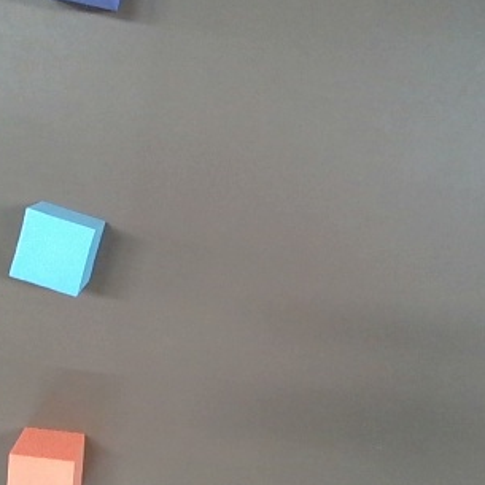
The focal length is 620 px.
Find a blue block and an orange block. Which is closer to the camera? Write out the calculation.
Blue block: at (59, 239), depth ≈ 50.2 cm
Orange block: at (45, 458), depth ≈ 55.7 cm
Depths: 50.2 < 55.7
Closer to the camera: blue block
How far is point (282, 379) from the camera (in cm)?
59.7
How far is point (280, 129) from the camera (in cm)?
53.9
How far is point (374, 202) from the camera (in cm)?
55.5
